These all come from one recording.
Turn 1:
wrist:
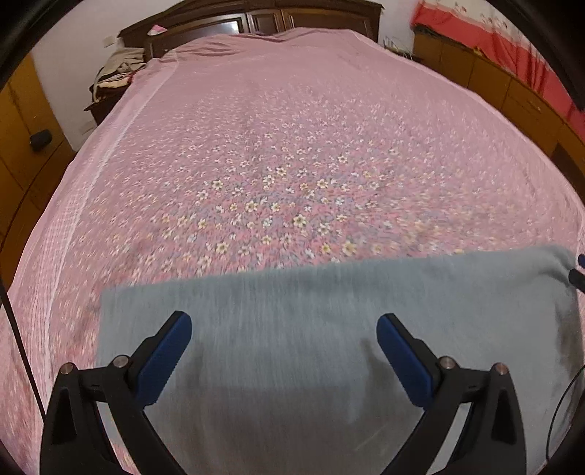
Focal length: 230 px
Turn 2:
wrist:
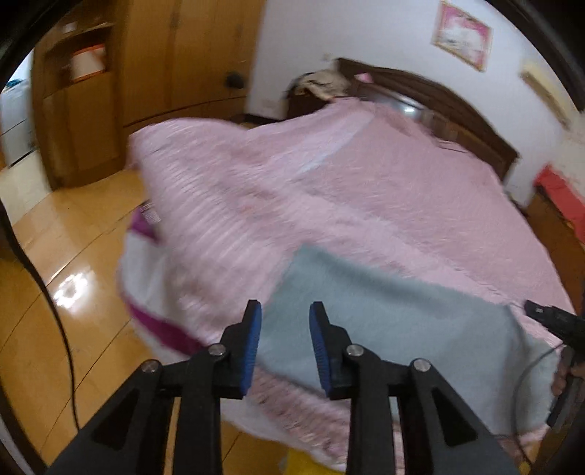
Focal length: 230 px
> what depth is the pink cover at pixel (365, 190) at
Depth: 37.2cm.
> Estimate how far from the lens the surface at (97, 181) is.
113.3cm or so.
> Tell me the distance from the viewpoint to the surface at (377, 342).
16.7cm.
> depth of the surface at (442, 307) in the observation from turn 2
The depth is 20.4cm.
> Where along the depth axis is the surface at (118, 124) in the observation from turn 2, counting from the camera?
The depth is 103.4cm.
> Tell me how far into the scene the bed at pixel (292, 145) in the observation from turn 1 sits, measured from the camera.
Close to 23.7cm.
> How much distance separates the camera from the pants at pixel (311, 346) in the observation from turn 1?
Roughly 12.7cm.
